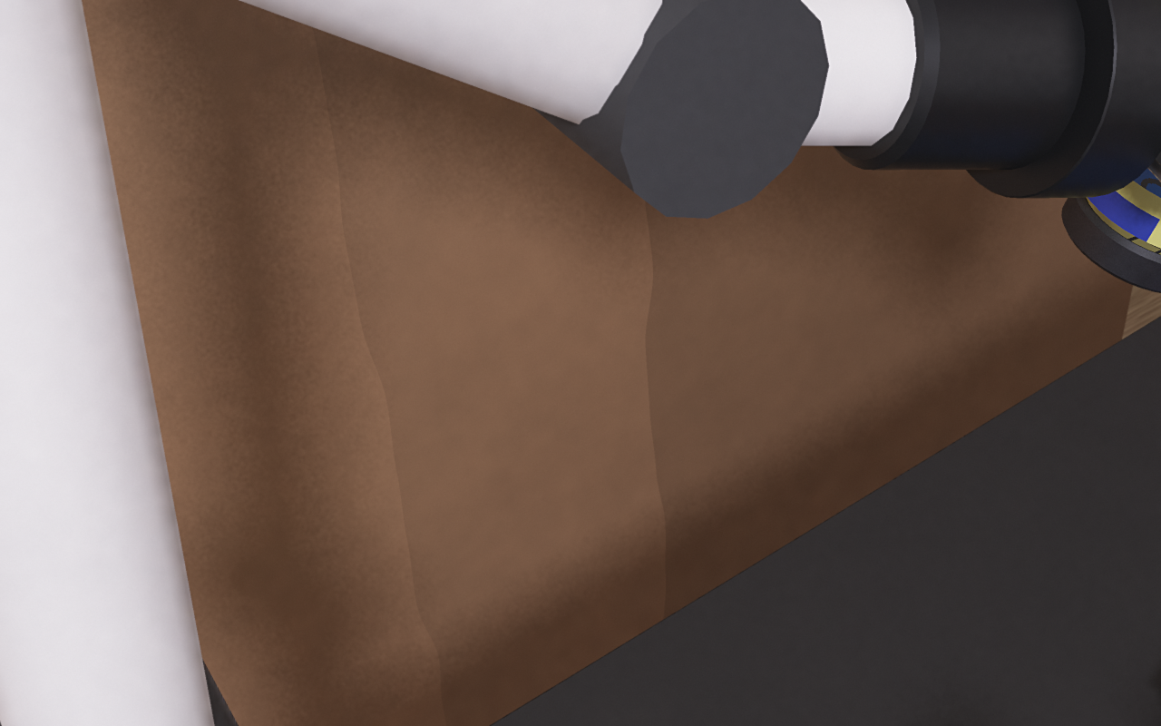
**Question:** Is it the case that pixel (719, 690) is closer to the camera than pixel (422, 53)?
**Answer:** Nope.

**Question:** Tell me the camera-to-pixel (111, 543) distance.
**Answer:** 34.1 centimetres.

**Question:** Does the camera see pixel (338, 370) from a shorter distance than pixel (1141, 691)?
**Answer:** Nope.

